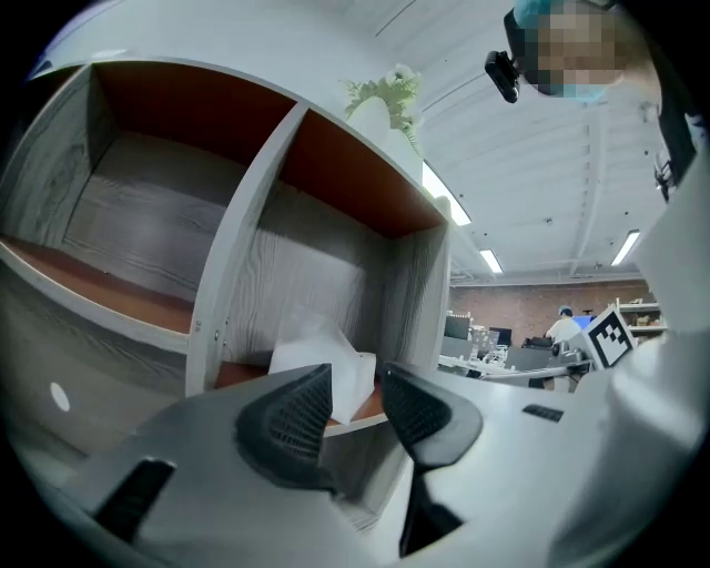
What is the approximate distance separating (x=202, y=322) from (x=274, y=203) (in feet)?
0.65

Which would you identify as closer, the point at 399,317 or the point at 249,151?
the point at 249,151

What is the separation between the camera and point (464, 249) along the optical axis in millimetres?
3109

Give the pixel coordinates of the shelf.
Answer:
(239, 256)

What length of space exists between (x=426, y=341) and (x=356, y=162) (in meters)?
0.25

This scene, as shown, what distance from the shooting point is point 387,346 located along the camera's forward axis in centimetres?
28.0

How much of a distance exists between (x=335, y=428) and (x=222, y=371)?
0.444 feet

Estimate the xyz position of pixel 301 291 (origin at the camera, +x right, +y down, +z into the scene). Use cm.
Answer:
(-7.7, 0.9, 23.2)

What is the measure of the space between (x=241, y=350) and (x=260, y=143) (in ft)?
0.84

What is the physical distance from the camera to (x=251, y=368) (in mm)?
177

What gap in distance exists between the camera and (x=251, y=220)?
0.12 metres

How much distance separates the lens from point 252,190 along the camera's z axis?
0.09m

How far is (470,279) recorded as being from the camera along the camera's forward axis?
160.39 inches

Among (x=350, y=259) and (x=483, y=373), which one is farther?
(x=483, y=373)

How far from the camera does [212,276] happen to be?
75 mm

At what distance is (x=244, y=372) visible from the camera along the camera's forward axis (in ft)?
0.54

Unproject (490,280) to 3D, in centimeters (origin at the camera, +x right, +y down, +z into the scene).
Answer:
(362.2, -12.4, 376.3)

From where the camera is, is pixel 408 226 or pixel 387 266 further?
pixel 387 266
